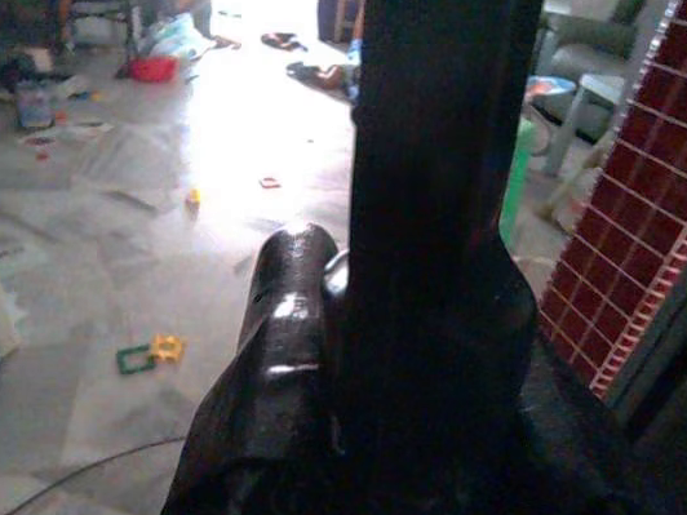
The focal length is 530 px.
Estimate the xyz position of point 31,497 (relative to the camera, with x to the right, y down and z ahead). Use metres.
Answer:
(-0.521, 0.402, 0.874)

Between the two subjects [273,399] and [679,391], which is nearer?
[273,399]

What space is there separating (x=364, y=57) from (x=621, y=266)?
2.574 feet

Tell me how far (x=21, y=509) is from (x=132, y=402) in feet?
0.829

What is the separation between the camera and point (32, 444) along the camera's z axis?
3.106ft

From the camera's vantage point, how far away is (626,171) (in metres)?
0.720

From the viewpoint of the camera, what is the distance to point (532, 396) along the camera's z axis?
6.1 cm

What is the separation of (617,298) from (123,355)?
97.4 cm

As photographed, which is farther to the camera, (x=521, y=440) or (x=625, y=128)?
(x=625, y=128)

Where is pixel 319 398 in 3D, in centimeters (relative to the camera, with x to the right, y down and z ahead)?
(-0.3, 1.6, 6.1)

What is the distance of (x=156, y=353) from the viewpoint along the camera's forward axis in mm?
1168

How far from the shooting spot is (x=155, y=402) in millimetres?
1058

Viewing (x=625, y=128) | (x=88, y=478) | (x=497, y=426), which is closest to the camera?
(x=497, y=426)

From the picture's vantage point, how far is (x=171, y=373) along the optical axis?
1125 mm

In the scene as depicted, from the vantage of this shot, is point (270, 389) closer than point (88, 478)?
Yes

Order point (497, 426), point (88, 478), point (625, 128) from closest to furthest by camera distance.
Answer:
point (497, 426)
point (625, 128)
point (88, 478)

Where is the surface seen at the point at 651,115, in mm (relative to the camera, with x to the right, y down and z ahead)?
(401, -185, 682)

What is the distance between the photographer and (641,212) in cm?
70.3

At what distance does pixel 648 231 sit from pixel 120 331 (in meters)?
1.073

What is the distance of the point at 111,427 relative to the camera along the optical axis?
99.7 centimetres

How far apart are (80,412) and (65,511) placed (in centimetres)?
20.1

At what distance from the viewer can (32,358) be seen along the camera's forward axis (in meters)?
1.106

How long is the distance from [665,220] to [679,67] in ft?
0.610
